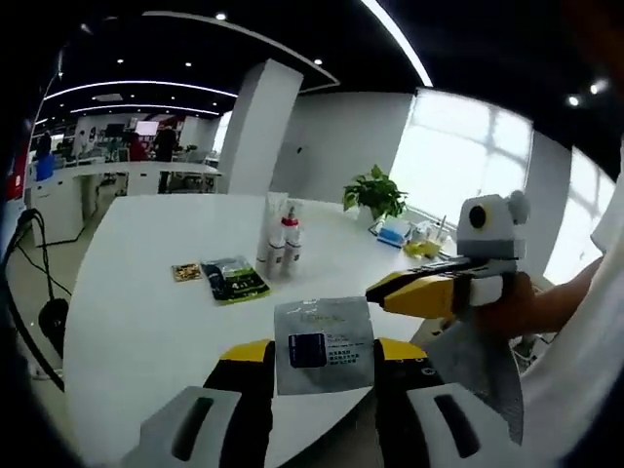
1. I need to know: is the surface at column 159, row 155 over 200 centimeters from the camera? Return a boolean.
true
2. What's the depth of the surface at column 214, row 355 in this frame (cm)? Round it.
about 22 centimeters
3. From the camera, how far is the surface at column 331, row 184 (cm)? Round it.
about 306 centimeters
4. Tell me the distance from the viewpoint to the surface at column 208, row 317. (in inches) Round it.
about 11 inches
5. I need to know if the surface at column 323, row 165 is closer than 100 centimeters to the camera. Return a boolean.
false
